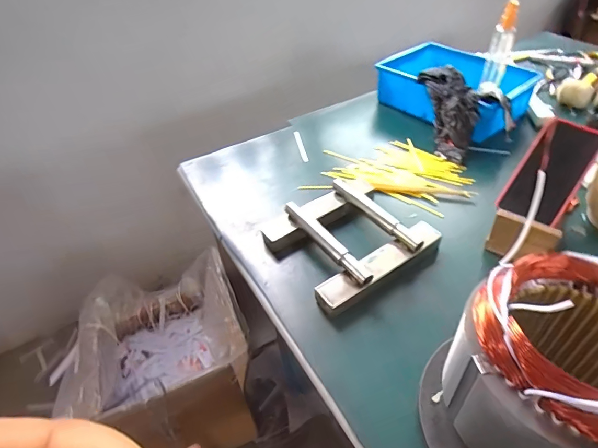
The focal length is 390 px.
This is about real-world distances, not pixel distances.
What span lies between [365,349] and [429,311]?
0.10 m

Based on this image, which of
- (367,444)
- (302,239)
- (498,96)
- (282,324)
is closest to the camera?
(367,444)

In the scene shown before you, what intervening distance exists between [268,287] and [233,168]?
27.7 cm

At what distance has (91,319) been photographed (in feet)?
2.82

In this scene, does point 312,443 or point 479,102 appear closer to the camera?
point 479,102

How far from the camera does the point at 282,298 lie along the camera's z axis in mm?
518

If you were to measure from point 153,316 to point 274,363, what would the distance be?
0.37 meters

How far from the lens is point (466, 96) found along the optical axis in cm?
68.6

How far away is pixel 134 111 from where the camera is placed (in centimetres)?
145.6

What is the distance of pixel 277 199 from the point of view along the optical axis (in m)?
0.65

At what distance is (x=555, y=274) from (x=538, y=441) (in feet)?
0.47

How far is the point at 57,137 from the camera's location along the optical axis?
146.1 cm

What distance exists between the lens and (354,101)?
894 millimetres

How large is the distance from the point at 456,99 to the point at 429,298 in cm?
38.9

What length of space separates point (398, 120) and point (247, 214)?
0.45 m

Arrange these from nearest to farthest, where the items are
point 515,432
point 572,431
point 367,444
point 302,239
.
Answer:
point 572,431
point 515,432
point 367,444
point 302,239

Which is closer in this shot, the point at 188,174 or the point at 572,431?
the point at 572,431

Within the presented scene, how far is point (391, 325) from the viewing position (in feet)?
1.55

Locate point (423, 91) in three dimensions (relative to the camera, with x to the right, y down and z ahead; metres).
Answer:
(0.245, -0.261, 0.752)

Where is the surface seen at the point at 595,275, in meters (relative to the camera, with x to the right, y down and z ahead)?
(0.240, 0.042, 0.306)

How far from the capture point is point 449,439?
1.192 ft

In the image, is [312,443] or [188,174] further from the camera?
[312,443]

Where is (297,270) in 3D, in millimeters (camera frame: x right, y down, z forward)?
(-1, 65, 541)
